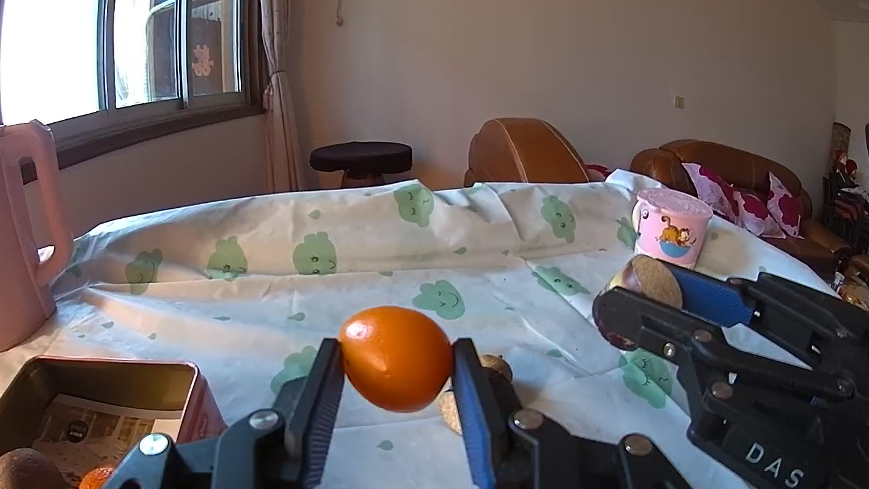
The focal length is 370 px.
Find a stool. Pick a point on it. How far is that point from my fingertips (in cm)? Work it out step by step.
Where the fingertips would meet: pixel (395, 351), depth ≈ 13.1 cm
Stool: pixel (362, 158), depth ≈ 197.4 cm
Forward = object depth − fingertip depth = 197.4 − 13.1 = 184.3 cm
Right of the fingertips ≈ -18.6 cm
Down from the fingertips ≈ -55.7 cm
Distance = √(forward² + right² + down²) = √(184.3² + (-18.6)² + (-55.7)²) = 193.4 cm
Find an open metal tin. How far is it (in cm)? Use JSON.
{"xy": [102, 375], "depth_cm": 17.0}
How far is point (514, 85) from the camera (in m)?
2.204
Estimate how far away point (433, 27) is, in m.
2.114
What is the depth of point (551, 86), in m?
2.170
